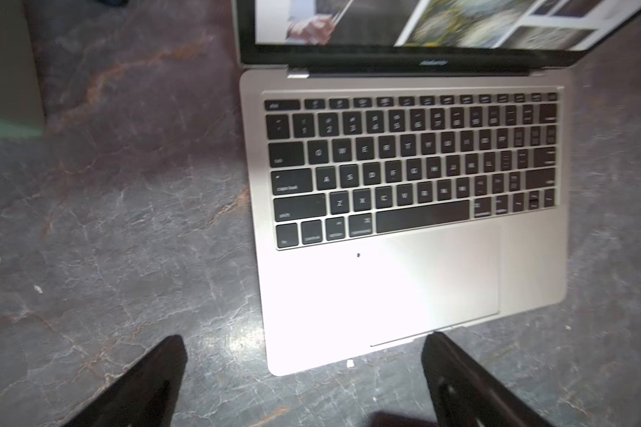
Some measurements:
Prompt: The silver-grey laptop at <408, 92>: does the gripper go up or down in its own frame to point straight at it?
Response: up

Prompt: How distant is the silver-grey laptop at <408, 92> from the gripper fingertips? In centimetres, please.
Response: 19.0 centimetres

